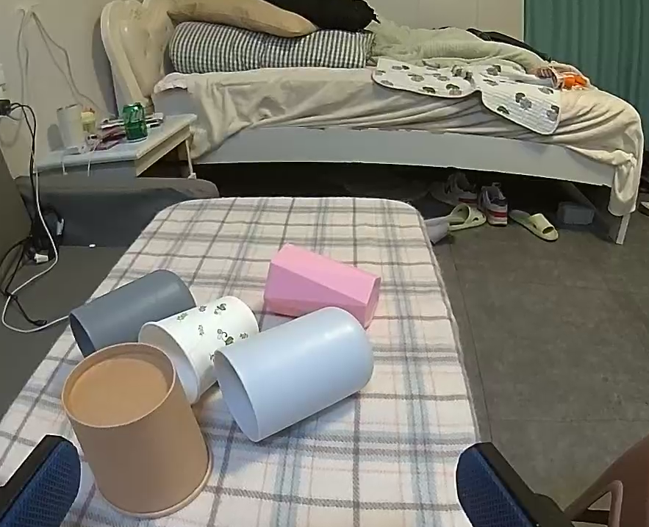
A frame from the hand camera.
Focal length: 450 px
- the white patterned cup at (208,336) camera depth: 13 in
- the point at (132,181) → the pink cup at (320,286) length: 32 in
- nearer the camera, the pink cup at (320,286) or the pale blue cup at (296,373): the pale blue cup
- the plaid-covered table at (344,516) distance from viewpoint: 10 in
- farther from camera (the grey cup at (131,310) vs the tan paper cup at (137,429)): the grey cup
